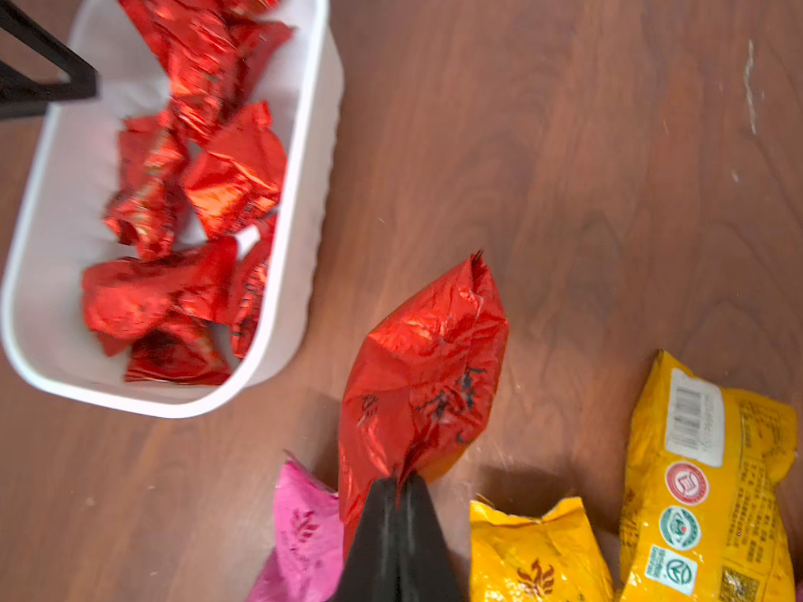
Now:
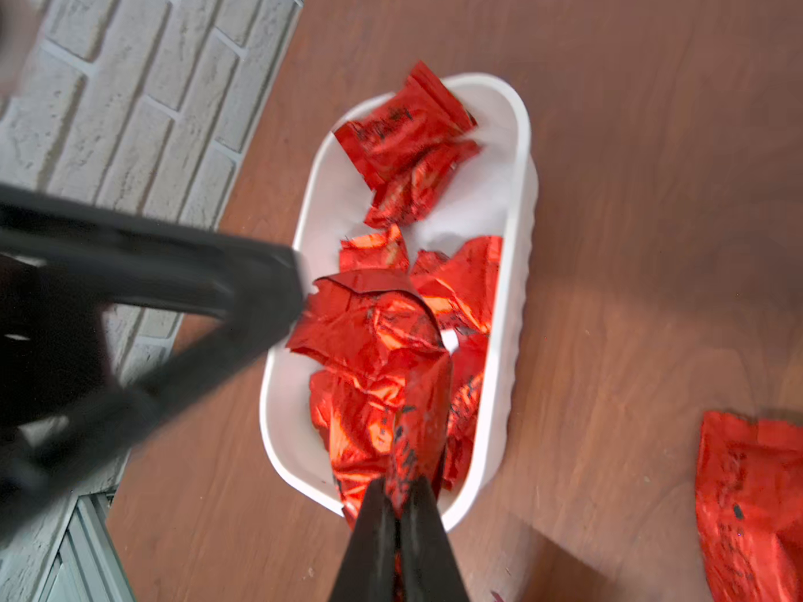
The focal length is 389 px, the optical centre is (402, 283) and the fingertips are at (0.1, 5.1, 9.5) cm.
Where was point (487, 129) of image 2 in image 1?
[292, 8]
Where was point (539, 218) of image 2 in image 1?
[344, 115]
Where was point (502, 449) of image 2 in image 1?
[301, 330]
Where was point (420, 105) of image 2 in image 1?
out of view
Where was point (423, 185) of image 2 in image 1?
[219, 63]
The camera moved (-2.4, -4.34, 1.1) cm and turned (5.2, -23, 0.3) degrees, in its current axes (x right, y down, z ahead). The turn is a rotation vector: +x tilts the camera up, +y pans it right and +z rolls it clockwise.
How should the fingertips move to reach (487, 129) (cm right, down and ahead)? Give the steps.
In image 1: (292, 8)
Lens distortion: small, but non-square pixels can throw off triangulation
Depth by eye ≈ 28.5 cm
Right of the camera ≈ 6.2 cm
Down from the camera ≈ -10.5 cm
From the fingertips = (right, down, depth) - fingertips = (6.2, -10.5, 28.5) - (0.1, 5.1, 9.5) = (6.1, -15.6, 19.0) cm
Is that point where the fingertips would close? no
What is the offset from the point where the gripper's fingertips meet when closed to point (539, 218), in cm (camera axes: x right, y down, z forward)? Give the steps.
In image 1: (344, 115)
Lens distortion: small, but non-square pixels can throw off triangulation
Depth by eye ≈ 26.6 cm
Right of the camera ≈ 9.4 cm
Down from the camera ≈ -4.2 cm
From the fingertips = (right, down, depth) - fingertips = (9.4, -4.2, 26.6) - (0.1, 5.1, 9.5) = (9.3, -9.3, 17.1) cm
Is that point where the fingertips would close? no
